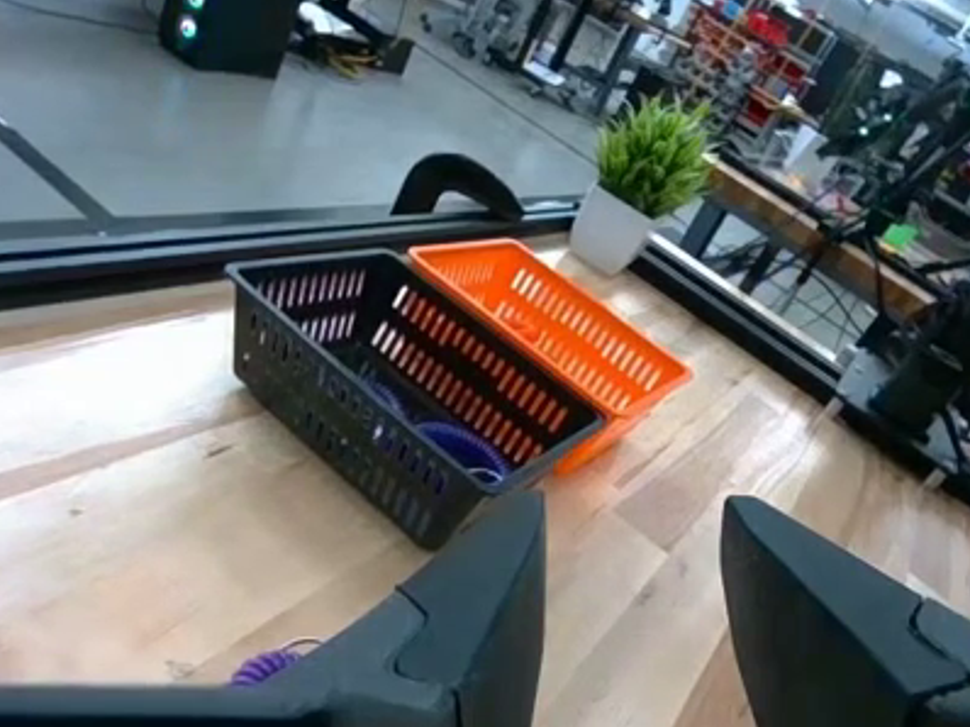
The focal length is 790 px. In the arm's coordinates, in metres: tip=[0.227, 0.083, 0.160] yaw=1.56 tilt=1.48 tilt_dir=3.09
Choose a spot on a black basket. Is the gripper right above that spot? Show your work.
Black basket: at (359, 320)
Spot straight below the gripper: below the picture
Offset right in the picture ≈ -0.077 m
Offset up in the picture ≈ 0.310 m
Picture right, in the arm's axes = (cos(yaw), sin(yaw)) = (cos(1.56), sin(1.56)) = (0.011, 1.000)
Picture up, in the arm's axes = (-sin(yaw), cos(yaw)) = (-1.000, 0.011)
Move = offset right × picture right + offset up × picture up = -0.077 × (0.011, 1.000) + 0.310 × (-1.000, 0.011) = (-0.311, -0.074) m
Target = tip + move = (0.227, 0.083) + (-0.311, -0.074) = (-0.084, 0.009) m
Distance to move = √((-0.311)² + (-0.074)²) = 0.320 m
Lined up (within 0.02 m)? 0.320 ≥ 0.02, so no
